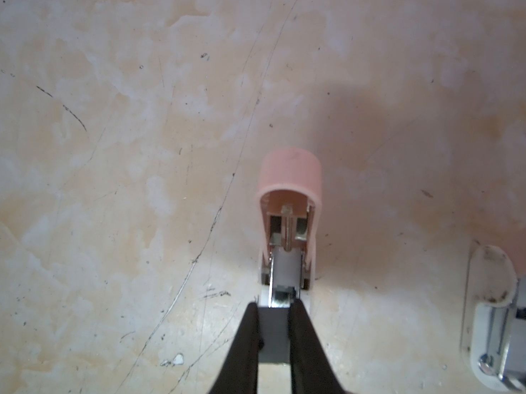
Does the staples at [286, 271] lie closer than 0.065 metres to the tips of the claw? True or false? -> true
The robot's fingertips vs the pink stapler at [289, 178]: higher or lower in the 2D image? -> lower
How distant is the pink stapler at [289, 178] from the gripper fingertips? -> 5.6 centimetres
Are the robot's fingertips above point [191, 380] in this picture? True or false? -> true
